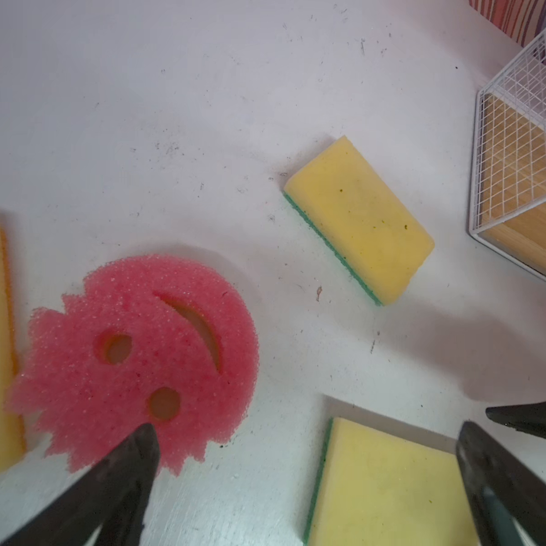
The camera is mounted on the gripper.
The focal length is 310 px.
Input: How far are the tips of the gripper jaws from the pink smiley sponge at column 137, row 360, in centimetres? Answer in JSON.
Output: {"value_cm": 9.3}
